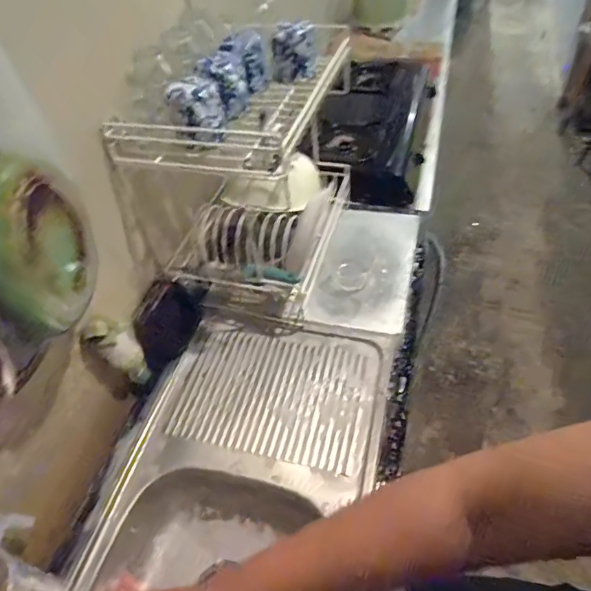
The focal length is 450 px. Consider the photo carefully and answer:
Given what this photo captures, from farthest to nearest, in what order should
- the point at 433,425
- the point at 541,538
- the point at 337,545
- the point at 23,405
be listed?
1. the point at 433,425
2. the point at 23,405
3. the point at 337,545
4. the point at 541,538

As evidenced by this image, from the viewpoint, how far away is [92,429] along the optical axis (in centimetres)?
77.2

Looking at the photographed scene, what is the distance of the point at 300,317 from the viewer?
938 mm

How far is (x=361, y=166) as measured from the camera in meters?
1.261

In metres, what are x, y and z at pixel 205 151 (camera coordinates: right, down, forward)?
(-0.142, -0.226, 0.708)

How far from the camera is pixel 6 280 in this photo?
453mm

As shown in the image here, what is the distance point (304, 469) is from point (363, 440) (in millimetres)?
113

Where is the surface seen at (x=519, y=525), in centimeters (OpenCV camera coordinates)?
(17.4, 17.9, 35.5)

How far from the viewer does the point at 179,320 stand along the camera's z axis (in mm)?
899

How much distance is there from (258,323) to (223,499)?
0.341 meters

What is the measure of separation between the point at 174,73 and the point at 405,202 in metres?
0.795

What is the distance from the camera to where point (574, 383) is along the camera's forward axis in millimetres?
1752

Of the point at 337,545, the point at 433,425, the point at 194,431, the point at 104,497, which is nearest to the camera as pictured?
the point at 337,545

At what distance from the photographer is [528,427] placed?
5.160ft

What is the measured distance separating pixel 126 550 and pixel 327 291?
0.597m

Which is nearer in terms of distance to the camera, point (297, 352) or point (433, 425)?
point (297, 352)

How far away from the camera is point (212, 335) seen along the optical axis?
93.1cm

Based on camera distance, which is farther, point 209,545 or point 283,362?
point 283,362

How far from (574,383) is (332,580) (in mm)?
1677

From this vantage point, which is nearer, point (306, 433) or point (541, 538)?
point (541, 538)

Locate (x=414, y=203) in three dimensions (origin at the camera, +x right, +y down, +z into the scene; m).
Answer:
(0.352, -0.273, 1.337)

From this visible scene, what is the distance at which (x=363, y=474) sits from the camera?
2.479 feet

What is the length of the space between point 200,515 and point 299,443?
226 mm
